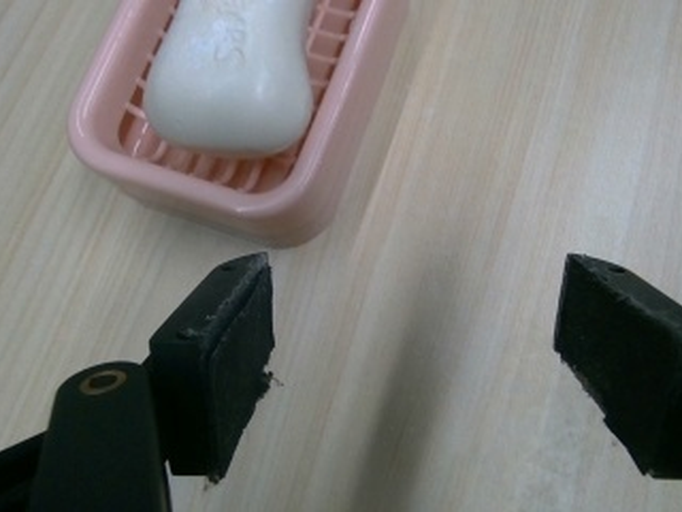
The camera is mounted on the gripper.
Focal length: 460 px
- Give me the depth of the spot at pixel column 412, row 216. (in cm)
- Around 16.5 cm.
- What's the camera's distance to the spot at pixel column 580, row 336 (cm)?
- I'd estimate 8.8 cm.
- How far away from the viewer does the spot at pixel column 327, row 306 sit (cm)?
- 16.2 cm from the camera.
- How do the spot at pixel column 344, row 391 and the spot at pixel column 177, row 331 compare, which is closer to the camera?
- The spot at pixel column 177, row 331, I think.
- What is the depth value of the spot at pixel column 344, row 22 (cm)?
- Roughly 17.3 cm from the viewpoint.
- What's the range from the camera to the spot at pixel column 186, row 77 (cm)?
- Approximately 13.2 cm.
